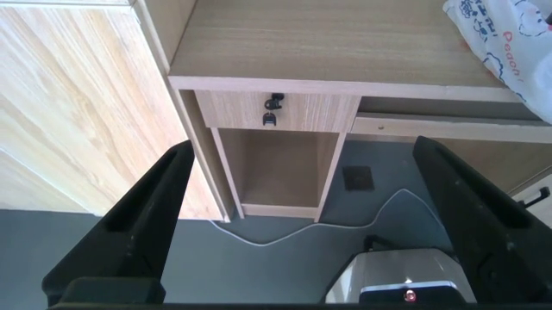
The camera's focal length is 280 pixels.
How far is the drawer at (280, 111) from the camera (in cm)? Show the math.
Actual size ≈ 26.9 cm
Edge pixels: (201, 108), (355, 114)
Size in the image = √((355 - 201)² + (114 - 108)²) = 154 px
Depth = focal length · actual size / size in the image = 280 · 26.9 / 154 = 48.9 cm
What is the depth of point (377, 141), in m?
1.159
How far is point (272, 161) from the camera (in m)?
0.979
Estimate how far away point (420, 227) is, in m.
0.968
